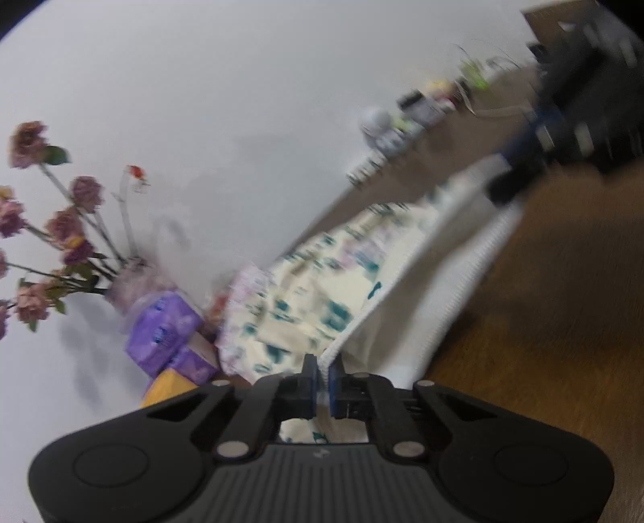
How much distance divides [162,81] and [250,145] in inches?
11.27

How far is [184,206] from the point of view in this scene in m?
0.60

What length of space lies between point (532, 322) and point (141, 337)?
50.0 centimetres

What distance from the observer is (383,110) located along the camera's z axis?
64.5 centimetres

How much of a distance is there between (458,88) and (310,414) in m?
0.99

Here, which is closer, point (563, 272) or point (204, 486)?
point (204, 486)

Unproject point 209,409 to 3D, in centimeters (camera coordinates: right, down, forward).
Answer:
(-3.2, 3.3, 7.6)

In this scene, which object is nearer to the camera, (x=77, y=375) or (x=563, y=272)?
(x=563, y=272)

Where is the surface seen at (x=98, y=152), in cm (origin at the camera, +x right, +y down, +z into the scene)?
(-50.8, -31.7, 48.1)

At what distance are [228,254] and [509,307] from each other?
59.3 centimetres

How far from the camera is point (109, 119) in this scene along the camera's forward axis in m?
0.47

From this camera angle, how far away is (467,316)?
0.739ft

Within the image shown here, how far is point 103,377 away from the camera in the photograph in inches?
23.38

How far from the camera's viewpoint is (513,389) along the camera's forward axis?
157mm

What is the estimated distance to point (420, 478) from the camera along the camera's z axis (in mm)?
49

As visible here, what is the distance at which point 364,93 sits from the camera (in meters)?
0.69

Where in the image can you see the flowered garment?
(322, 289)

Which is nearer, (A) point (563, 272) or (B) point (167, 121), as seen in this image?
(A) point (563, 272)
